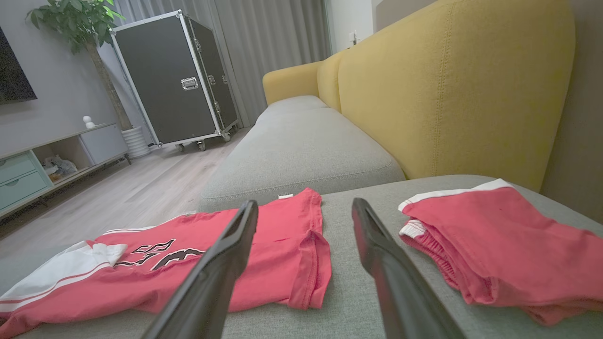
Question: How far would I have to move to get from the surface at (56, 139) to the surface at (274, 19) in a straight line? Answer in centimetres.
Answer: 278.6 cm

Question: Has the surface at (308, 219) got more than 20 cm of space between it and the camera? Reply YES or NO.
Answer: YES

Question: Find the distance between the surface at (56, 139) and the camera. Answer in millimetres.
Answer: 1869 mm

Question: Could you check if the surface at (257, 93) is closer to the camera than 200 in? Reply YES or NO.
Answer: YES

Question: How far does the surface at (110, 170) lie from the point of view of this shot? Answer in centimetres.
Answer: 262.9 cm

